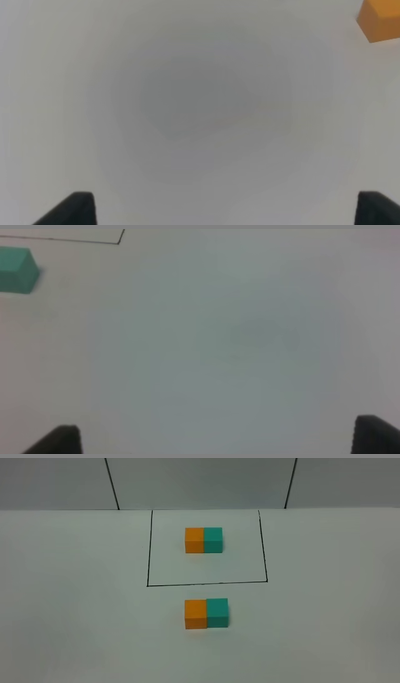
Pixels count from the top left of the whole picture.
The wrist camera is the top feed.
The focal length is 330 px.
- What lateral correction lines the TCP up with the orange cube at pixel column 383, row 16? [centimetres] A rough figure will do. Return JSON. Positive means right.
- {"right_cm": 20}
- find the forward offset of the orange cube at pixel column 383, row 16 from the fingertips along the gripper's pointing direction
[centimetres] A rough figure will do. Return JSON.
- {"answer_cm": 31}
